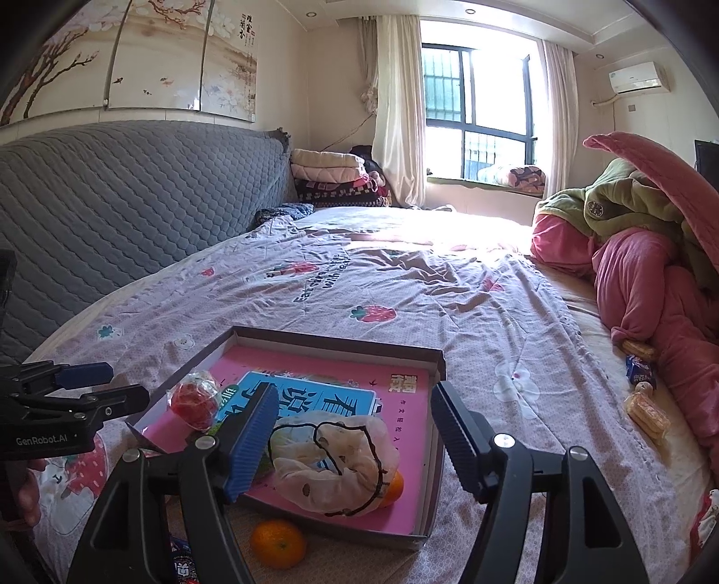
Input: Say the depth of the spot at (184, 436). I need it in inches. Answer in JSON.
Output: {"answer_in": 9.0}
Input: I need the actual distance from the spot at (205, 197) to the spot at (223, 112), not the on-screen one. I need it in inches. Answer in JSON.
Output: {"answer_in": 30.3}
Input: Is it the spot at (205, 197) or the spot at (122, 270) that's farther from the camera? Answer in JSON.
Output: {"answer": "spot at (205, 197)"}
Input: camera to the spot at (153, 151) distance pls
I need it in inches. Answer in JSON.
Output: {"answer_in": 25.5}
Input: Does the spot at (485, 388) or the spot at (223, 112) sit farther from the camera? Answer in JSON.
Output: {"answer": "spot at (223, 112)"}
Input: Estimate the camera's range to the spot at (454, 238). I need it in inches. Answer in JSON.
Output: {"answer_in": 33.7}
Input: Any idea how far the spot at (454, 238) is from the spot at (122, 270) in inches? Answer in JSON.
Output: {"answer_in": 42.1}
